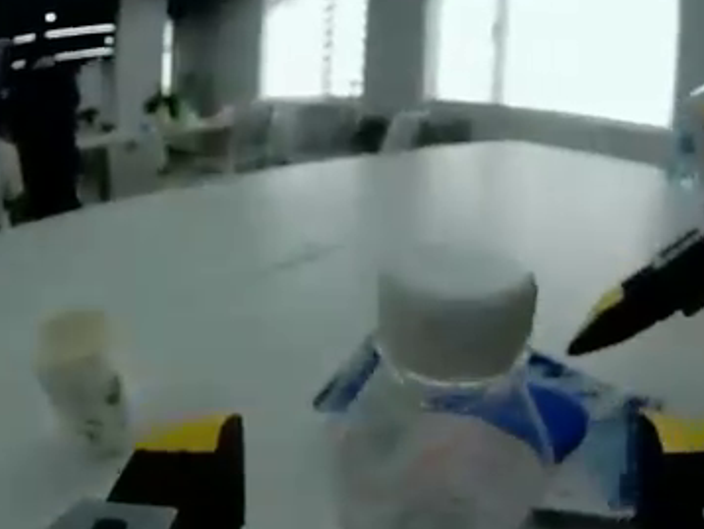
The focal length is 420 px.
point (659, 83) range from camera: 1634 mm
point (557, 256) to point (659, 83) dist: 1984 mm
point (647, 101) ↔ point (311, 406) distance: 2364 mm
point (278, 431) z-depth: 264 mm
